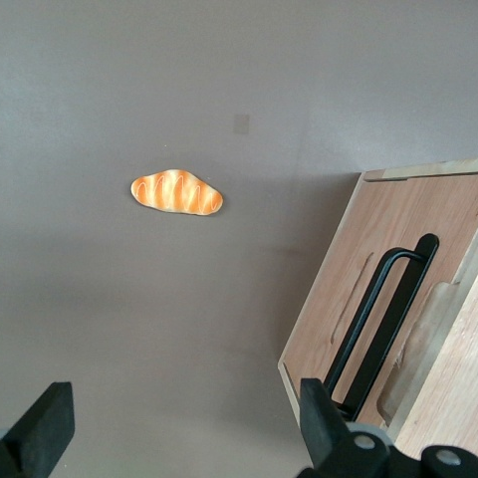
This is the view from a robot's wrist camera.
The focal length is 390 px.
Is the gripper going to be short of the thinner black handle at [358, 319] even after moving 16 centimeters in the direction it points?
Answer: yes
How far are the gripper fingertips from the top drawer at [436, 299]? (in cm) No need to be exact.
Answer: Around 25 centimeters to the top drawer at [436, 299].
Relative to the TCP, is the thinner black handle at [358, 319] off to the right?
Answer: yes
For the gripper to line up with the roll at [177, 193], what vertical move in the gripper's frame is needed? (in cm) No need to be exact.
Answer: 6 centimeters up.
remaining fingertip advance to the roll at [177, 193]? (in cm) No need to be exact.
Answer: Approx. 41 centimeters.
Relative to the gripper, how far over to the left or right is the roll at [177, 193]? (in cm) No need to be exact.
Answer: My estimate is 4 centimeters left.
